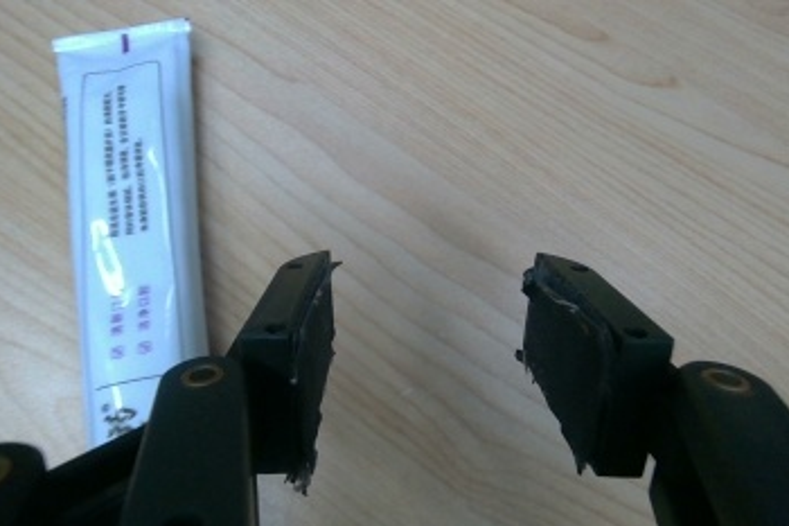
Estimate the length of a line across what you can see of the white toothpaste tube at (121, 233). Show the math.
Physical size ≈ 3.3 cm
Edge pixels: (72, 238), (194, 226)
Apparent size = √((194 − 72)² + (238 − 226)²) = 123 px
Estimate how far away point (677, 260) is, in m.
0.175
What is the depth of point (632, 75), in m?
0.195
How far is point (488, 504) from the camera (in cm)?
14.7
